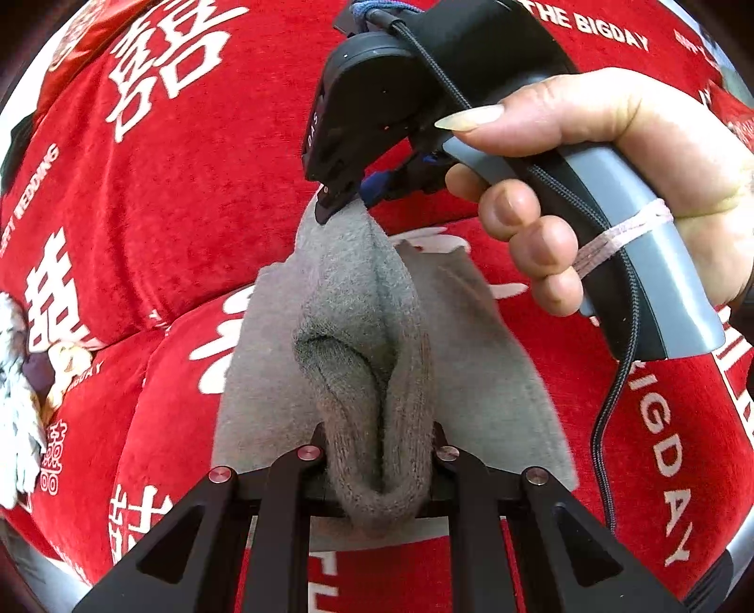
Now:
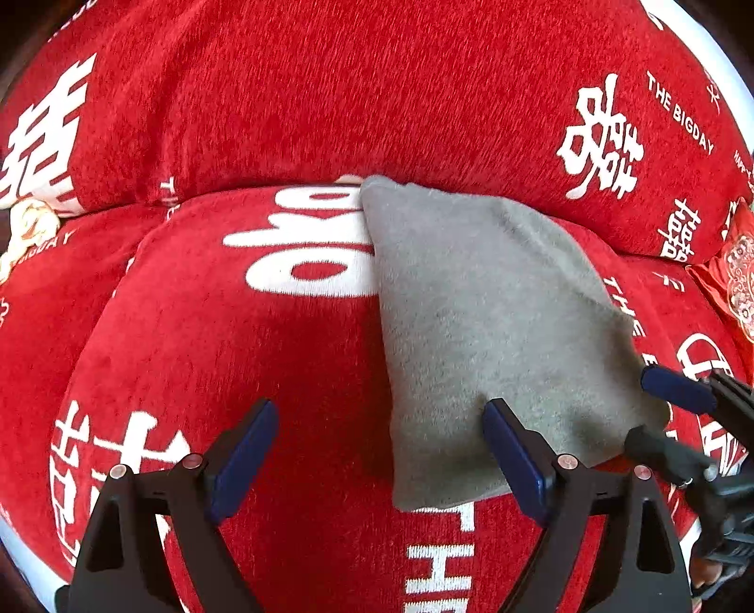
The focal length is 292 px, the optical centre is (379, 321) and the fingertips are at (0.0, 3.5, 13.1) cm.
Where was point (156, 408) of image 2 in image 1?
[156, 482]
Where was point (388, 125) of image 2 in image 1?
[267, 220]
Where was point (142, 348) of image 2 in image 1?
[150, 444]
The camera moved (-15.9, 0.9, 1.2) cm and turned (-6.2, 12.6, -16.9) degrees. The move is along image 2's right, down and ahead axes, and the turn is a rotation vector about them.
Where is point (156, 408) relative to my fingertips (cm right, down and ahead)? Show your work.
Match in image 1: (156, 482)
Lens distortion: too large to triangulate
Depth by eye: about 14.6 cm
Right of the camera: about -14.9 cm
Down from the camera: about 5.8 cm
Offset = (right, down, depth) - fingertips = (-14.9, 5.8, 14.6) - (0.0, 3.5, 13.1) = (-14.9, 2.3, 1.5) cm
If I closed now, would that point be between the fingertips? no
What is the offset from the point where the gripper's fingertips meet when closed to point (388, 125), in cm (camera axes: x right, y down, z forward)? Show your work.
Match in image 1: (267, 220)
Lens distortion: too large to triangulate
Depth by eye: about 25.2 cm
Right of the camera: about 0.9 cm
Down from the camera: about -20.3 cm
Offset = (right, down, depth) - fingertips = (0.9, -20.3, 25.2) - (0.0, 3.5, 13.1) = (0.9, -23.8, 12.1) cm
If I closed now, would that point be between the fingertips? no
